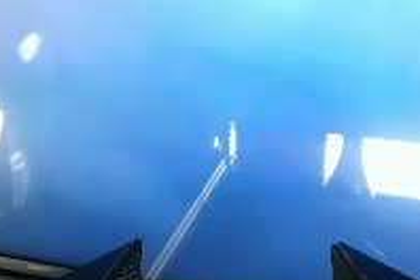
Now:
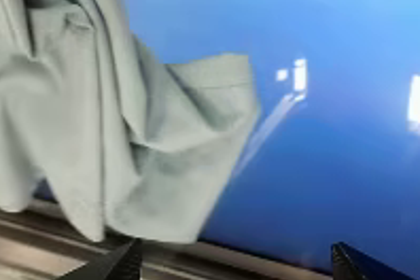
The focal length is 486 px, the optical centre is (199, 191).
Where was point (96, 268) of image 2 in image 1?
on the gripper
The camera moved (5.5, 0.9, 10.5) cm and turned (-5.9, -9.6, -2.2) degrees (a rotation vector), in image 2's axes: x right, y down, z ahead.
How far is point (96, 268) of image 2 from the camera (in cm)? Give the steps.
Match in image 1: it moves with the camera, so can't triangulate
Estimated depth ~ 14.7 cm
